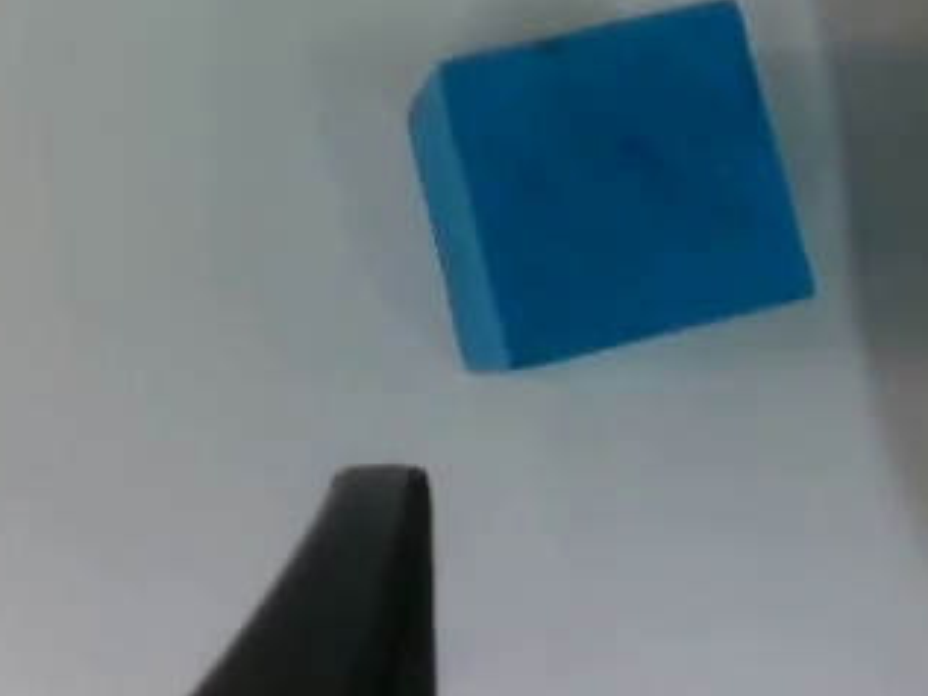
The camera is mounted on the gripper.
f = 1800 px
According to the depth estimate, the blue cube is 27.3 centimetres from the camera.
